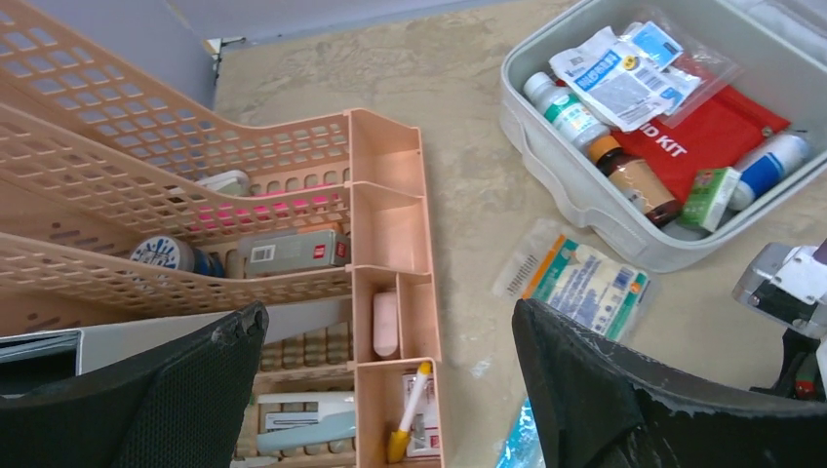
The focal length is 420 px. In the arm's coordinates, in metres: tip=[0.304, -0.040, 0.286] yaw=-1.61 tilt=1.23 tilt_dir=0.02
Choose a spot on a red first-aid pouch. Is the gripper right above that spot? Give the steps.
Red first-aid pouch: pixel (719, 132)
Where the gripper would land: (458, 374)
Offset right in the image ≈ 0.266 m
Offset up in the image ≈ 0.219 m
Image right, in the arm's axes = (cos(yaw), sin(yaw)) = (cos(-1.61), sin(-1.61)) = (-0.039, -0.999)
Image up, in the arm's axes = (-sin(yaw), cos(yaw)) = (0.999, -0.039)
Move = offset right × image right + offset up × image up = 0.266 × (-0.039, -0.999) + 0.219 × (0.999, -0.039) = (0.208, -0.274) m
Target = tip + move = (0.304, -0.040) + (0.208, -0.274) = (0.512, -0.314) m
Distance to move = √(0.208² + (-0.274)²) = 0.344 m
Lined up (within 0.02 m)? 0.344 ≥ 0.02, so no
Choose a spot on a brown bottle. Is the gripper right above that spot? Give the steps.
Brown bottle: pixel (621, 166)
Where the gripper would land: (458, 374)
Offset right in the image ≈ 0.161 m
Offset up in the image ≈ 0.176 m
Image right, in the arm's axes = (cos(yaw), sin(yaw)) = (cos(-1.61), sin(-1.61)) = (-0.039, -0.999)
Image up, in the arm's axes = (-sin(yaw), cos(yaw)) = (0.999, -0.039)
Move = offset right × image right + offset up × image up = 0.161 × (-0.039, -0.999) + 0.176 × (0.999, -0.039) = (0.170, -0.168) m
Target = tip + move = (0.304, -0.040) + (0.170, -0.168) = (0.474, -0.208) m
Distance to move = √(0.170² + (-0.168)²) = 0.239 m
Lined up (within 0.02 m)? 0.239 ≥ 0.02, so no
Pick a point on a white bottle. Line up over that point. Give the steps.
White bottle: pixel (555, 101)
Where the gripper would land: (458, 374)
Offset right in the image ≈ 0.111 m
Offset up in the image ≈ 0.255 m
Image right, in the arm's axes = (cos(yaw), sin(yaw)) = (cos(-1.61), sin(-1.61)) = (-0.039, -0.999)
Image up, in the arm's axes = (-sin(yaw), cos(yaw)) = (0.999, -0.039)
Move = offset right × image right + offset up × image up = 0.111 × (-0.039, -0.999) + 0.255 × (0.999, -0.039) = (0.250, -0.121) m
Target = tip + move = (0.304, -0.040) + (0.250, -0.121) = (0.554, -0.161) m
Distance to move = √(0.250² + (-0.121)²) = 0.278 m
Already lined up (within 0.02 m)? 0.278 ≥ 0.02, so no
